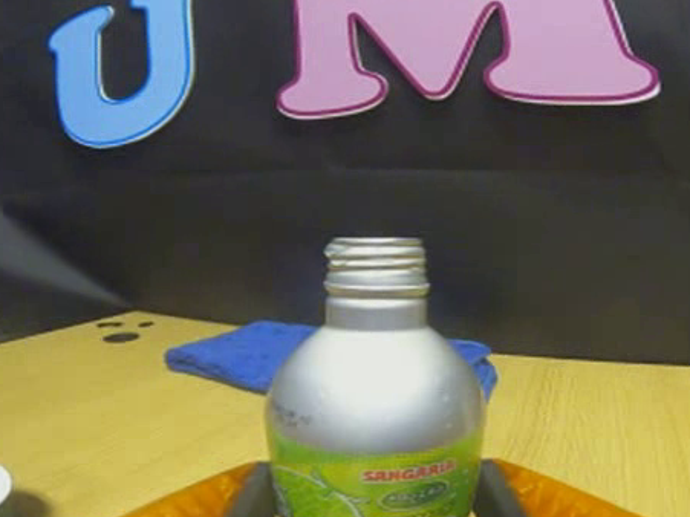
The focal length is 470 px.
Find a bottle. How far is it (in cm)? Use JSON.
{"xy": [374, 392], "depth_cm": 11.2}
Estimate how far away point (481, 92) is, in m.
0.384
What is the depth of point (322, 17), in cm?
39.0
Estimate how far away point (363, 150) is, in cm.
45.9
